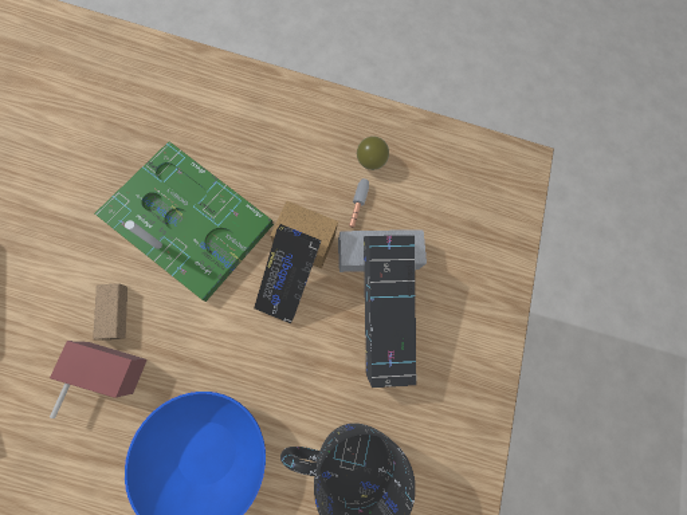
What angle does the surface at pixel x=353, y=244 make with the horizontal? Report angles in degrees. 0°
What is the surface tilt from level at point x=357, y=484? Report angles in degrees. 0°
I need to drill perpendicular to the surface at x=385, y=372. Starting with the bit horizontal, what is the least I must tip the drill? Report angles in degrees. 74°
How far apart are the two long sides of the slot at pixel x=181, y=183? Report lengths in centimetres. 2.2 centimetres
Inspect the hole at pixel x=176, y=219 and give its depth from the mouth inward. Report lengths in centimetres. 0.5 centimetres
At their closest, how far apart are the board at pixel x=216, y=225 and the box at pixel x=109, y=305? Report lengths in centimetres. 3.6 centimetres
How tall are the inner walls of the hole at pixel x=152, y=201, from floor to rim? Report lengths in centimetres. 0.8 centimetres
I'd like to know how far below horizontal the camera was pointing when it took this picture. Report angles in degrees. 75°
